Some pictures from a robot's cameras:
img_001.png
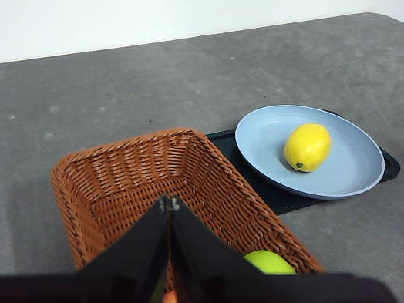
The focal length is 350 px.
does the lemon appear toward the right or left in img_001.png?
right
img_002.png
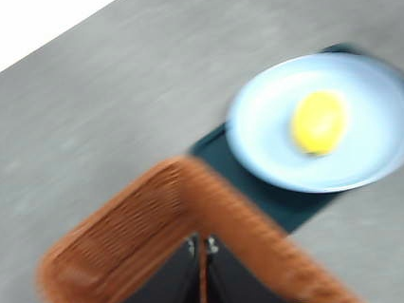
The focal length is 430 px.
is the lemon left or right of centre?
right
